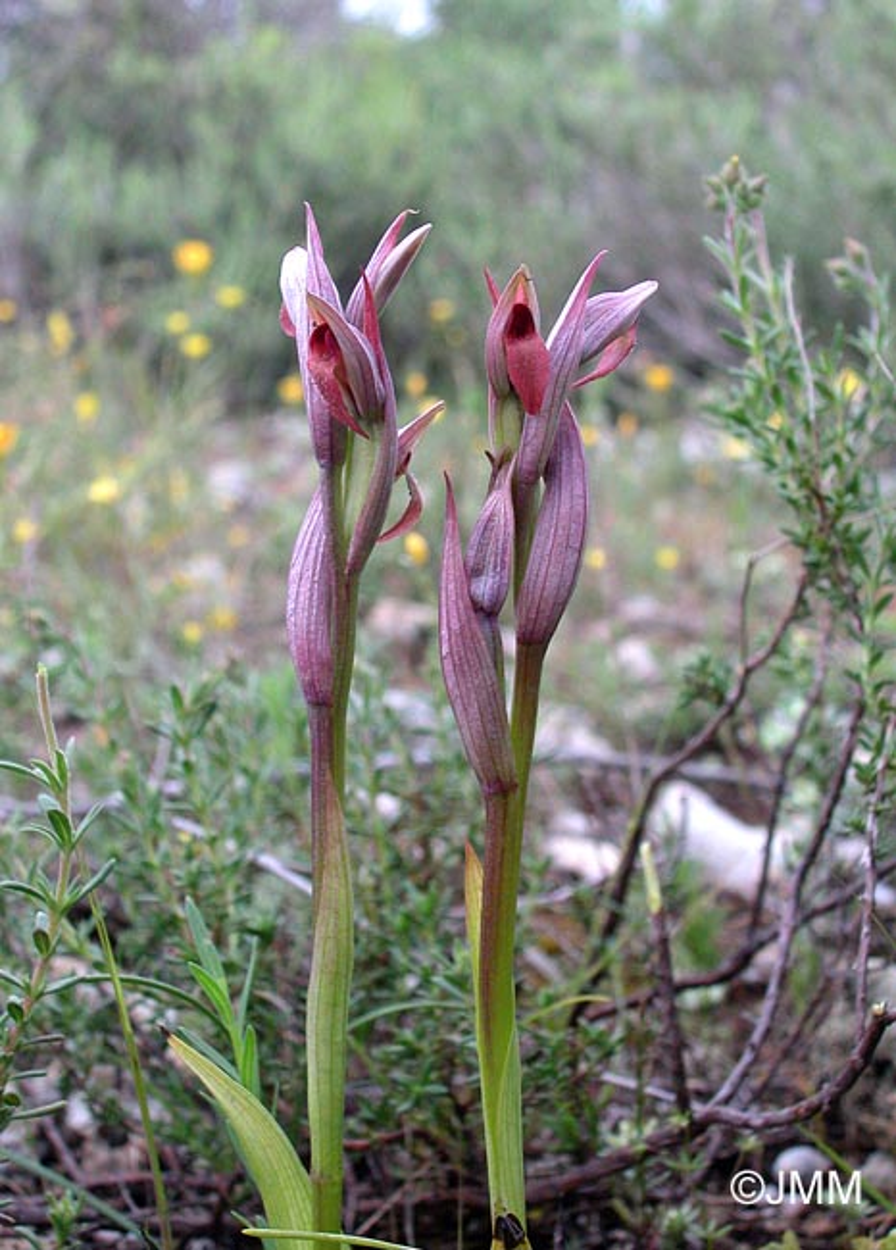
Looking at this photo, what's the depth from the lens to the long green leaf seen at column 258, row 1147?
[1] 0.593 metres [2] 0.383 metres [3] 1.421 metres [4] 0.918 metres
[2]
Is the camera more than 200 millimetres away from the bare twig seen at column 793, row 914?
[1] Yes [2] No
[1]
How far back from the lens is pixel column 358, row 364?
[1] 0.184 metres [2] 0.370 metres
[2]
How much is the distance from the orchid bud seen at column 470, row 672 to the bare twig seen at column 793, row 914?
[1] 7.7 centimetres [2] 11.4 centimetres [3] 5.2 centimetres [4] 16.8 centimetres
[4]
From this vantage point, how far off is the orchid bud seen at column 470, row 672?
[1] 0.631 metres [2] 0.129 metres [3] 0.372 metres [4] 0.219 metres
[3]
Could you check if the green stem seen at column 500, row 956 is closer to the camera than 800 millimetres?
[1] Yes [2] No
[1]
